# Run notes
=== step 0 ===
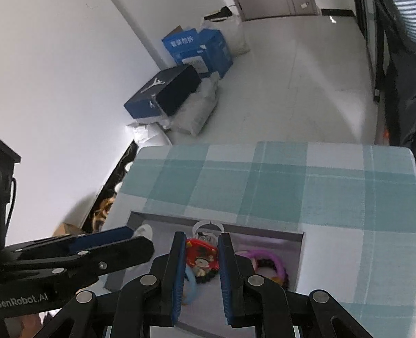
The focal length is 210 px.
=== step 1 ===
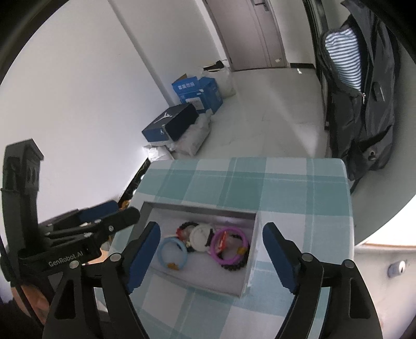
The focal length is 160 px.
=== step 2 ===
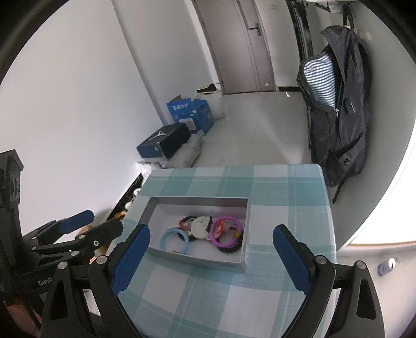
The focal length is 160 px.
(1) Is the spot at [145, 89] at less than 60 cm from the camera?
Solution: nope
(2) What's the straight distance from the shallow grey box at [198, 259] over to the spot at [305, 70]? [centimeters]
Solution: 41.4 cm
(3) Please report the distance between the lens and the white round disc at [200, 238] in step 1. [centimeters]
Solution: 23.1 cm
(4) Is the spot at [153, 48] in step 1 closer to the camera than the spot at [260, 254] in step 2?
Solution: nope
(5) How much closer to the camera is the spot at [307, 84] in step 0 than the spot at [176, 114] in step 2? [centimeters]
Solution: 38.6 cm
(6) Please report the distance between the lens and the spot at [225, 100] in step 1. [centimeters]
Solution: 143.7 cm
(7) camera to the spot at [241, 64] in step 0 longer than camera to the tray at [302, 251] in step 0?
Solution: yep
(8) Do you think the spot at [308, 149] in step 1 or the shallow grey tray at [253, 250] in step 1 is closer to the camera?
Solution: the shallow grey tray at [253, 250] in step 1
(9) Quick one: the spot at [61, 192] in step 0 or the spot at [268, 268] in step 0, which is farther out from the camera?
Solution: the spot at [61, 192] in step 0
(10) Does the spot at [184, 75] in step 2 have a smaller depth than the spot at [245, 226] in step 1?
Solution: nope
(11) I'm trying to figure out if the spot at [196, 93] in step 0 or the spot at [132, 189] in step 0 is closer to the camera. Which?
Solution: the spot at [132, 189] in step 0
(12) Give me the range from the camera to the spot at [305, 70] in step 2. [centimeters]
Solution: 24.7 cm
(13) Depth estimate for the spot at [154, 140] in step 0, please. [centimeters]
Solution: 103.1 cm
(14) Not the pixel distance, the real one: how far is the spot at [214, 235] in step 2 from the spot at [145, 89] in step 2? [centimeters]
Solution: 130.3 cm
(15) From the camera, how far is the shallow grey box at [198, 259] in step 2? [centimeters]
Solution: 18.7 cm
